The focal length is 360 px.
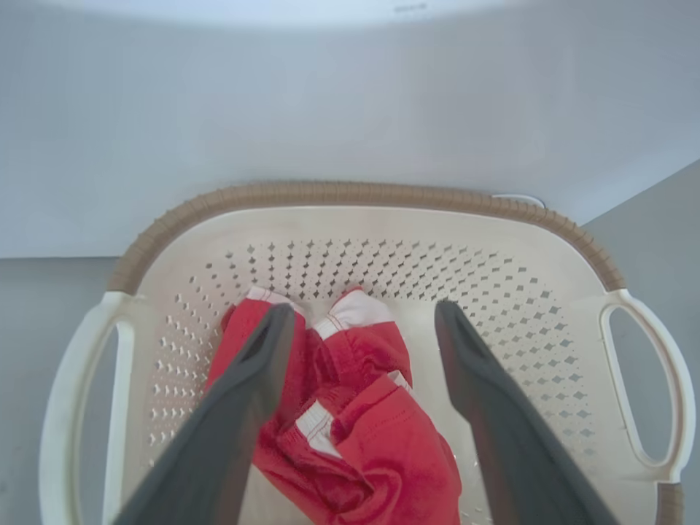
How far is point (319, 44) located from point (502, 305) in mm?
225

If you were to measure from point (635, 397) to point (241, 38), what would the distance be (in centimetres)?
49.5

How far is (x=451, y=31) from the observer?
107 millimetres

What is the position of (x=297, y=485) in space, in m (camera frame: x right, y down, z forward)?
(-0.031, 0.129, 0.208)

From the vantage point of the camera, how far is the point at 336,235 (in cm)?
21.8

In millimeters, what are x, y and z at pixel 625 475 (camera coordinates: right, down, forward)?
(155, 121, 194)

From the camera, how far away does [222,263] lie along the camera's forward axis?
22.3 cm

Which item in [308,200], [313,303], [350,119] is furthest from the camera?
[313,303]

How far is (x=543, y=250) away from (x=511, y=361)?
0.098 meters

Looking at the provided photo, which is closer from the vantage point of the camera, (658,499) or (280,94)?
(280,94)

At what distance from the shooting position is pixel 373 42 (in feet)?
0.360

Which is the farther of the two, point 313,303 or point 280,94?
point 313,303

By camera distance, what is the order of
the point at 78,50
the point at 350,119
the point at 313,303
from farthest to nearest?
the point at 313,303, the point at 350,119, the point at 78,50

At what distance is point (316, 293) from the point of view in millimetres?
279

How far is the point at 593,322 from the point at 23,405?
1.269 feet

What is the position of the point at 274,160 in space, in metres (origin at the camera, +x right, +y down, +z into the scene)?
(-0.034, -0.045, 0.159)

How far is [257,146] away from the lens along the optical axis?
15.0cm

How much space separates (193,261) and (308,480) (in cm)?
14.3

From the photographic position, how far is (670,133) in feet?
0.557

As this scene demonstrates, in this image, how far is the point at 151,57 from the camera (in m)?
0.107

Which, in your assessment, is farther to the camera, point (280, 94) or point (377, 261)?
point (377, 261)

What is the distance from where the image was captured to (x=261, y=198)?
186mm

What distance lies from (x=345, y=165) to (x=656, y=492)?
0.236 meters
